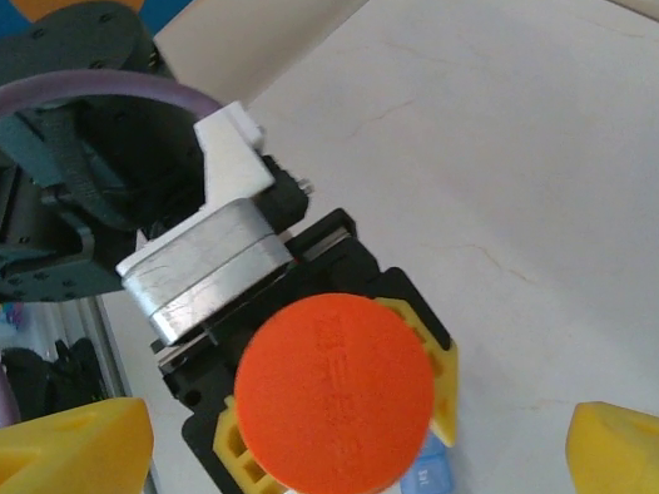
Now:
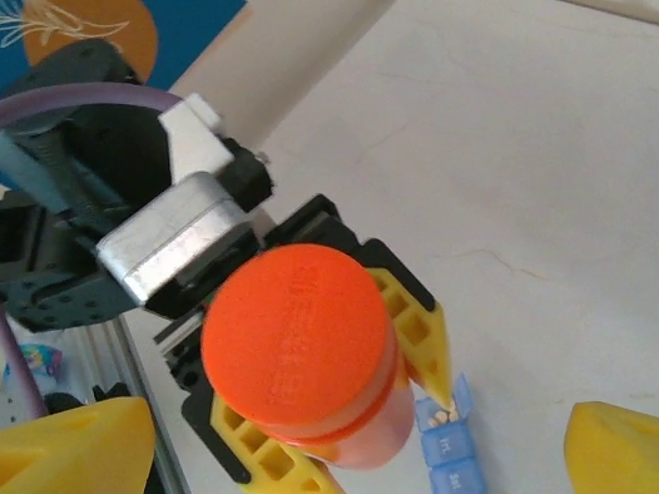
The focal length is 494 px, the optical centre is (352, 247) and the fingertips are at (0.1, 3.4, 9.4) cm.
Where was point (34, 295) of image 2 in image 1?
[4, 268]
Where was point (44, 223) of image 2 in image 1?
[19, 187]
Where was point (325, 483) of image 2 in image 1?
out of view
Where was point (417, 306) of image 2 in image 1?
[434, 343]
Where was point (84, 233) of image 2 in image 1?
[74, 211]
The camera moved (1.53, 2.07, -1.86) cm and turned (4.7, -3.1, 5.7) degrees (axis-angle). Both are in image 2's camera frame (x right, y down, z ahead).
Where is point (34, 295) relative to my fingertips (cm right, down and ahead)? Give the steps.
Same point in image 1: (4, 268)
Lens distortion: small
Corrected for the turn = (4, 268) rotated by (-4.7, 3.1, -5.7) degrees = (45, 340)
Shift in y = 340 − 295 = 45 px
Pixels from centre = 340 − 247 = 93 px
Depth = (focal length × move down − pixels from centre × move ahead) / shift = (494 × 2.07 − 93 × (-1.86)) / 45 = (1022.58 − (-172.98)) / 45 = 1195.56 / 45 = 26.6 cm
Right of the camera ≈ -17.3 cm
Down from the camera ≈ 2.6 cm
From the fingertips = (right, down, depth) − fingertips = (-17.3, 2.6, 26.6) − (0.1, 3.4, 9.4) = (-17.4, -0.8, 17.2) cm
Is that point where the fingertips would close? no
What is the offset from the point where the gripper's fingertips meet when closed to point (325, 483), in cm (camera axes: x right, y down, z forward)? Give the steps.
Same point in image 1: out of view, so can't triangulate
Estimated depth ≈ 17.7 cm
Right of the camera = (x − centre x) × depth / focal length = (325 − 352) × 17.7 / 494 = -1.0 cm
Down from the camera = (y − centre y) × depth / focal length = (483 − 247) × 17.7 / 494 = 8.5 cm
From the fingertips = (right, down, depth) − fingertips = (-1.0, 8.5, 17.7) − (0.1, 3.4, 9.4) = (-1.1, 5.1, 8.3) cm
Is that point where the fingertips would close? no
